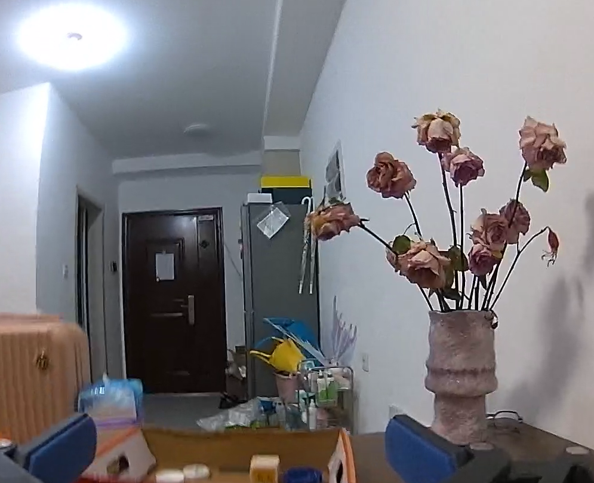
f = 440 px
The depth of point 203,224 is 505 cm.
The camera sees point 212,122 at a depth of 408 cm.
The camera sees point 396,313 at a depth of 169 cm.
From the camera's viewpoint, the farther of point 37,422 and point 219,339 is point 219,339.
The scene depth at point 22,201 is 269 cm.
The distance from the camera to point 513,143 is 88 cm.
